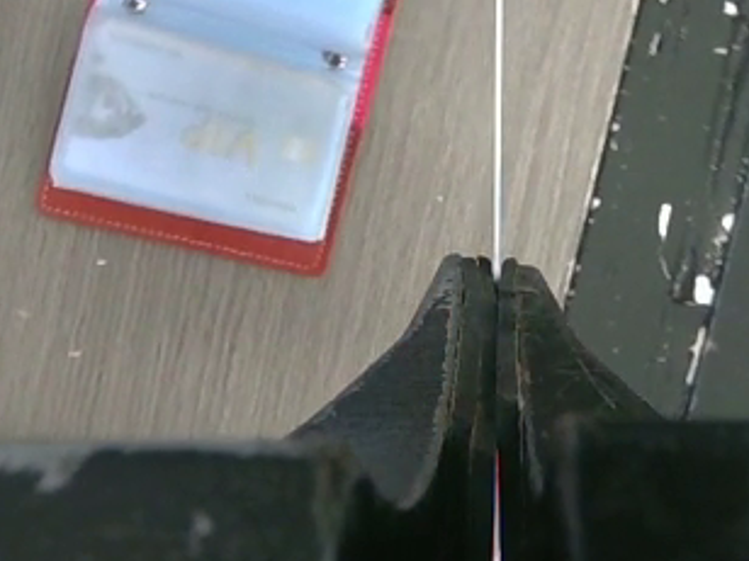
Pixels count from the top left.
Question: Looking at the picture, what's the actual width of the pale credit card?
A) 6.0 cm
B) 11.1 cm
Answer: A

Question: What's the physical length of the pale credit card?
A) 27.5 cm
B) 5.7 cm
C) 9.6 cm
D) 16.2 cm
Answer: C

